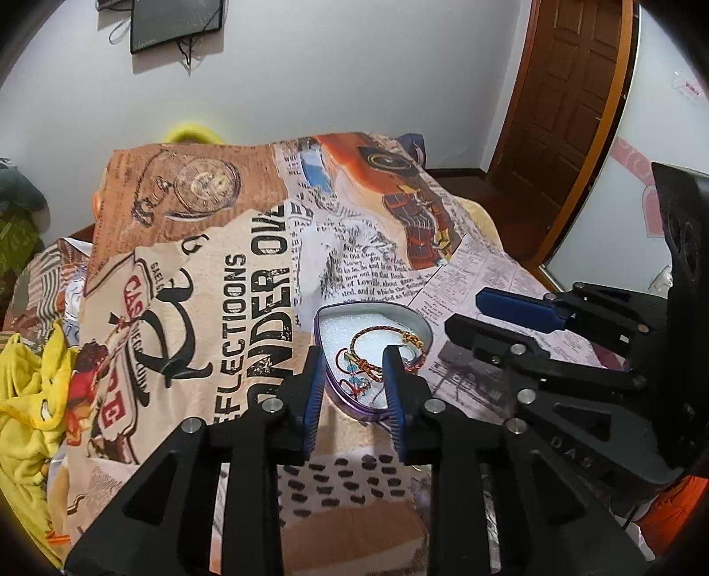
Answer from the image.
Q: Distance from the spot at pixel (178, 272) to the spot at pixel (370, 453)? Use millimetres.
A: 253 mm.
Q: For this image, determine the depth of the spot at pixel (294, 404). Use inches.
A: 3.3 in.
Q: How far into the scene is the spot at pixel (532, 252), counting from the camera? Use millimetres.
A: 1446 mm.
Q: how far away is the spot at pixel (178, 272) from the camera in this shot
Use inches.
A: 9.6 in.
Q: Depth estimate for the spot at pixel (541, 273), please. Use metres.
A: 1.151 m.
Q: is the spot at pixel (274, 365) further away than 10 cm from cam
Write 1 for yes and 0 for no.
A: 1
